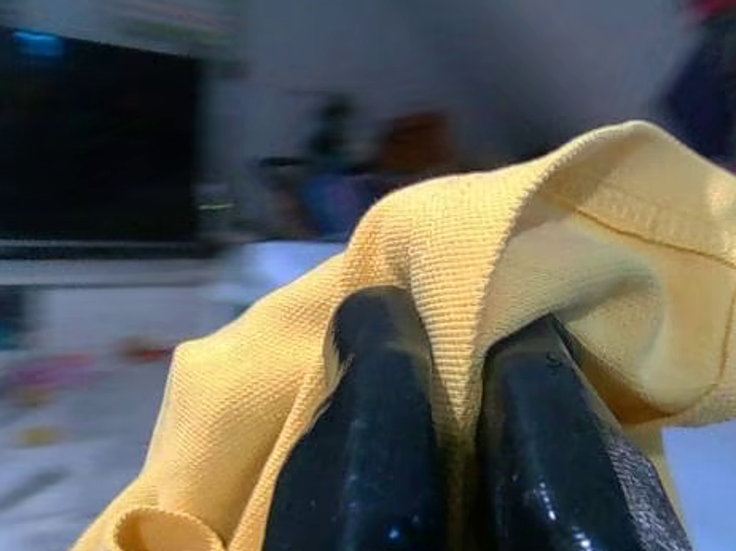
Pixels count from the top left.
Please estimate how far the point at 254,363 lies from the point at 663,145. [meters]
Answer: roughly 0.077 metres
depth of the point at 626,346
[meters]
Answer: roughly 0.093 metres
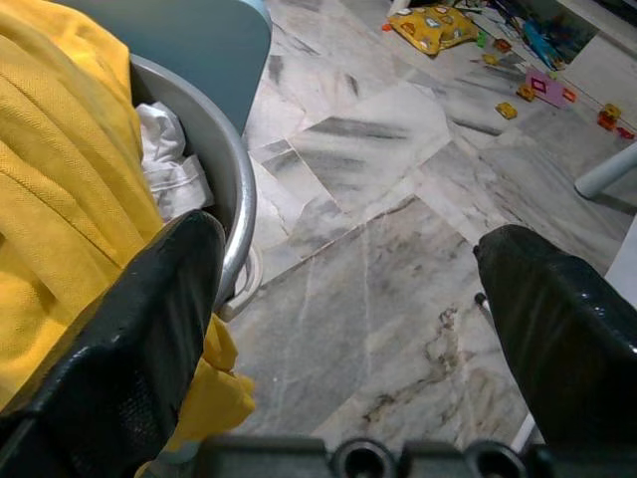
Please estimate how far the point at 367,391 lies from the point at 489,359. [meters]
Answer: roughly 0.326 metres
depth of the point at 52,107
[meters]
Answer: roughly 0.215 metres
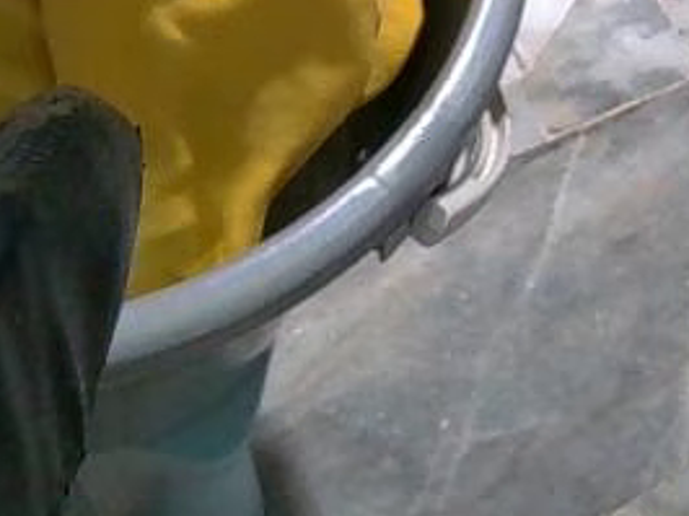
Please estimate how far the point at 643,32 lies from the point at 501,40. [meters]
Answer: roughly 0.759 metres
depth of the point at 226,491
[meters]
Answer: roughly 0.688 metres
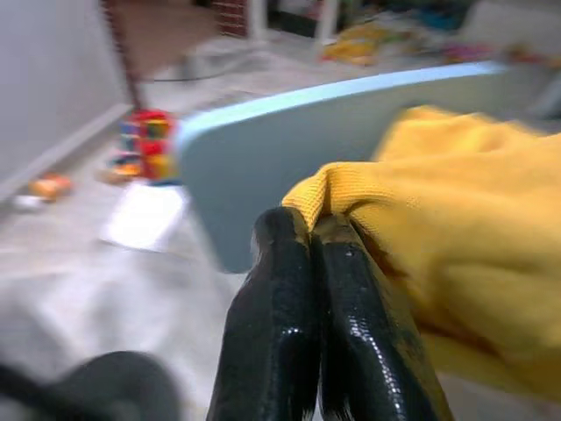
Please estimate how far the point at 341,138 lies from the point at 167,287. [meters]
Answer: roughly 0.714 metres
depth of the point at 14,204
[meters]
Answer: roughly 0.995 metres
